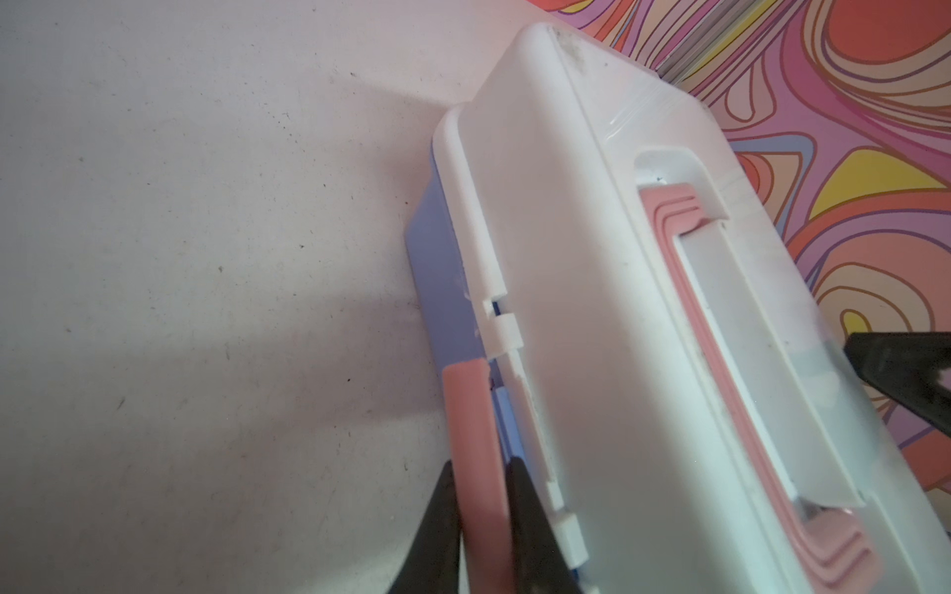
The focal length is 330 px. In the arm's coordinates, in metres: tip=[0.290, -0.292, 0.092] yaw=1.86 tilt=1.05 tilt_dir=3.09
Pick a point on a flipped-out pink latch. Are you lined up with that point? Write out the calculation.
Flipped-out pink latch: pixel (830, 541)
Where the gripper would land if lowered vertically: (390, 484)
Gap right in the image ≈ 0.095 m
Gap up in the image ≈ -0.015 m
Image right, in the arm's axes = (cos(yaw), sin(yaw)) = (cos(1.86), sin(1.86)) = (-0.285, 0.958)
Image up, in the arm's axes = (-sin(yaw), cos(yaw)) = (-0.958, -0.285)
Move = gap right × image right + gap up × image up = 0.095 × (-0.285, 0.958) + (-0.015) × (-0.958, -0.285) = (-0.013, 0.095) m
Goal = tip + move = (0.290, -0.292) + (-0.013, 0.095) = (0.277, -0.197) m
Length of the move = √((-0.013)² + 0.095²) = 0.096 m
Lined up (within 0.02 m)? 0.096 ≥ 0.02, so no
